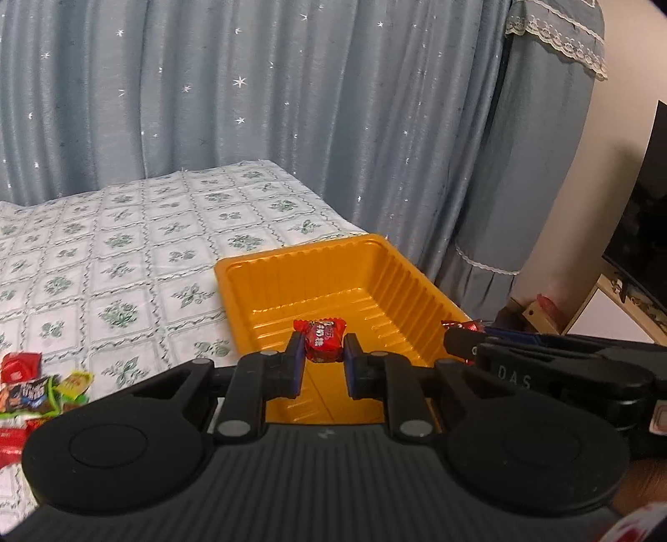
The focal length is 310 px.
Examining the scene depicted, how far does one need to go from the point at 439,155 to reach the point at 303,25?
2.419 ft

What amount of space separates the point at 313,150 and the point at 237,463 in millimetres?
967

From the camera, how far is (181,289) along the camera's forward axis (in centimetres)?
36.4

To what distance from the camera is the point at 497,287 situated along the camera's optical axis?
4.193 ft

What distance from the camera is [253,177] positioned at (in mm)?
666

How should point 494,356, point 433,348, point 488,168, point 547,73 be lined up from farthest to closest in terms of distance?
point 488,168, point 547,73, point 433,348, point 494,356

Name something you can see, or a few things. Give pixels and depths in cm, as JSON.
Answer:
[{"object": "red candy", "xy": [324, 340], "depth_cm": 13.1}, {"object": "quilted tablecloth", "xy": [125, 259], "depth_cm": 39.2}, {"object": "orange tray", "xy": [334, 271], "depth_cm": 38.2}]

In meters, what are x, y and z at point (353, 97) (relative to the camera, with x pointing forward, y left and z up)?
(0.838, -0.084, 0.497)

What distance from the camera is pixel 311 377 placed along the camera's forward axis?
291 mm

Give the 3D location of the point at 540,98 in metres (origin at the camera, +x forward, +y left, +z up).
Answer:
(0.788, -0.764, 0.586)

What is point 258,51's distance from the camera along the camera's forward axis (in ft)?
2.01

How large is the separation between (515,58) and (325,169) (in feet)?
2.83

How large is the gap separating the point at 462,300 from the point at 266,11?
4.346 ft

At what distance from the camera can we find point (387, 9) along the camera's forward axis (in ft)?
2.15

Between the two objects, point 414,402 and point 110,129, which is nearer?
point 414,402

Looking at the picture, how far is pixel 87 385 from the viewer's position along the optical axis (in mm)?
228

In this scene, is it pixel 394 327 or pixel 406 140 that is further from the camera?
pixel 406 140

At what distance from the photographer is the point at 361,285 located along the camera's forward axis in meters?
0.41
